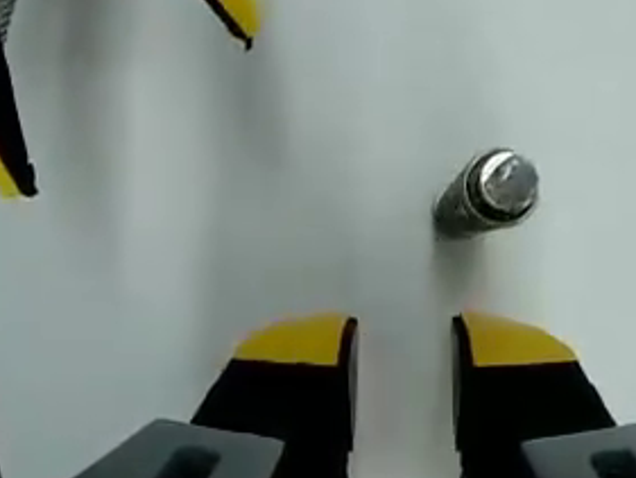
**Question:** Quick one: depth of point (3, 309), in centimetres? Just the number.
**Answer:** 16.0

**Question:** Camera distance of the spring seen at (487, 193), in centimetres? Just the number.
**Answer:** 8.6

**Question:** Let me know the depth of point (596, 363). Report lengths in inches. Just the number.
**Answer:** 5.2

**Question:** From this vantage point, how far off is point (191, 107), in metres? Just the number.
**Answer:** 0.154

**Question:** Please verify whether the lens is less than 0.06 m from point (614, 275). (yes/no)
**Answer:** no

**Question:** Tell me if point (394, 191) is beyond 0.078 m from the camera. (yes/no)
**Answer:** yes

